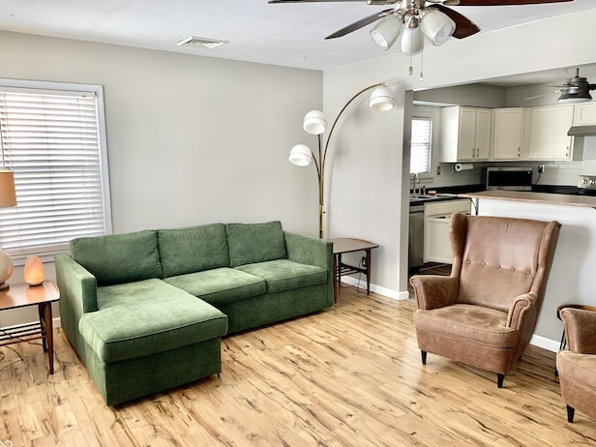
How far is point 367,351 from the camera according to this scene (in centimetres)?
354

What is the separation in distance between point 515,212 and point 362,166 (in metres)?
1.75

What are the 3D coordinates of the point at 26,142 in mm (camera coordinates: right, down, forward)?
(-2207, -657, 3680)

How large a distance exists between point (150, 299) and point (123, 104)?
1.86 metres

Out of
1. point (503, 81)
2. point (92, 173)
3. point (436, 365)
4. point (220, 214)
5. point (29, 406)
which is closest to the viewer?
point (29, 406)

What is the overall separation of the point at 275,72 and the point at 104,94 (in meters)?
1.85

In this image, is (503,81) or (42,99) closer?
(42,99)

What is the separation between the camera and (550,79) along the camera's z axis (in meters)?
6.31

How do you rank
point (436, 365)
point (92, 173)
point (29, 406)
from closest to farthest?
point (29, 406), point (436, 365), point (92, 173)

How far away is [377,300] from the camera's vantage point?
15.6ft

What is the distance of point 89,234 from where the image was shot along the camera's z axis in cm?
404

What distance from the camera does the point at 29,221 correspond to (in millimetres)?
3750

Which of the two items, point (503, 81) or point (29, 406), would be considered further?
point (503, 81)

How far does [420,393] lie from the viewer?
114 inches

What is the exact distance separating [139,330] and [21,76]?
7.77 ft

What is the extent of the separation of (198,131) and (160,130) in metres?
0.39

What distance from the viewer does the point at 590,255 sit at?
326cm

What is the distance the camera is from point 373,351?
353 centimetres

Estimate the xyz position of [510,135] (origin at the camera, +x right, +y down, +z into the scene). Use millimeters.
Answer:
(3031, -1250, 6504)

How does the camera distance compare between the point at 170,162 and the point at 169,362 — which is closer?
the point at 169,362

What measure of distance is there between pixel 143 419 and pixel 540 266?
109 inches

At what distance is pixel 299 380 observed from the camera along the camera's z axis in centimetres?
308

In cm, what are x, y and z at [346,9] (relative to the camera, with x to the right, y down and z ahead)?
(33, -144, 307)
